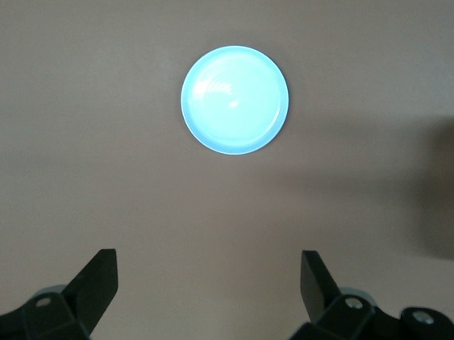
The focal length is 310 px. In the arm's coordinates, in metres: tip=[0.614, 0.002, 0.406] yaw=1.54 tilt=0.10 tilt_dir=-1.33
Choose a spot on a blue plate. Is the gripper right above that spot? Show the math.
Blue plate: pixel (235, 100)
Going straight down, the gripper lands at: (245, 157)
Gap right in the image ≈ -0.015 m
Gap up in the image ≈ 0.104 m
Image right, in the arm's axes = (cos(yaw), sin(yaw)) = (cos(1.54), sin(1.54)) = (0.031, 1.000)
Image up, in the arm's axes = (-sin(yaw), cos(yaw)) = (-1.000, 0.031)
Move = gap right × image right + gap up × image up = -0.015 × (0.031, 1.000) + 0.104 × (-1.000, 0.031) = (-0.104, -0.012) m
Goal = tip + move = (0.614, 0.002) + (-0.104, -0.012) = (0.510, -0.010) m
Length of the move = √((-0.104)² + (-0.012)²) = 0.105 m
Lined up (within 0.02 m)? 0.105 ≥ 0.02, so no
